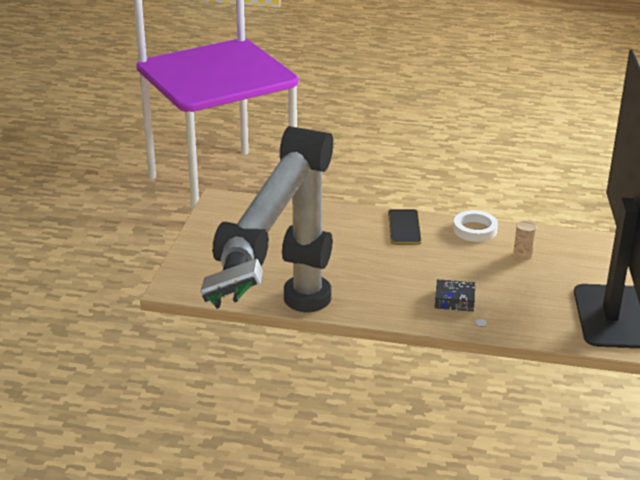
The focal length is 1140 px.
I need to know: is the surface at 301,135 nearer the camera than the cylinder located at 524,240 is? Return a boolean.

True

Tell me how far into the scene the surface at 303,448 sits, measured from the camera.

2.97 m.

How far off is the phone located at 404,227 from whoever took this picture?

2.73 m.

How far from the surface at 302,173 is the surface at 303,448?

0.98 m.

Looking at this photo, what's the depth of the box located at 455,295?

2.46 m.

